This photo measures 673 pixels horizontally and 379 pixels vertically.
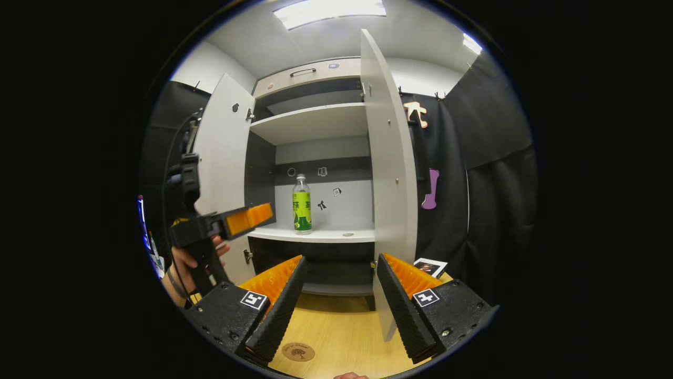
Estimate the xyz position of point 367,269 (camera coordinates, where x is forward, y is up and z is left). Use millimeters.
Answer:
(575, -303, -123)

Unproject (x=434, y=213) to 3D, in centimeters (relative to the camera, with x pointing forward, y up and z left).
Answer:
(85.6, -8.0, -60.8)

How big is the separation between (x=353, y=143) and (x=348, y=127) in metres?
0.11

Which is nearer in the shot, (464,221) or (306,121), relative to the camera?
(306,121)

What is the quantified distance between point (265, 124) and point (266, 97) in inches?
6.54

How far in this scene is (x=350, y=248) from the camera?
68.8cm

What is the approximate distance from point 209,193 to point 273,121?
346 millimetres

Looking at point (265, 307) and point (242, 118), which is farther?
point (242, 118)

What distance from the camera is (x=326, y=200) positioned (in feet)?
2.33

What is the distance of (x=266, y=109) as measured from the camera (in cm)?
54.4

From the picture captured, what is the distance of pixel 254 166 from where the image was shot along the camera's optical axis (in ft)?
1.86

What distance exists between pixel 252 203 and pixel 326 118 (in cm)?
45.6

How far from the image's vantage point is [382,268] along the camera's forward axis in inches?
5.20

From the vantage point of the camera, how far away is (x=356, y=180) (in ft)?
2.22

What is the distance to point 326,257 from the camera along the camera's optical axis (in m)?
0.71

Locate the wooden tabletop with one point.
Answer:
[341, 321]

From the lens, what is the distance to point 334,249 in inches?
27.62

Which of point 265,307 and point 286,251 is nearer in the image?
point 265,307
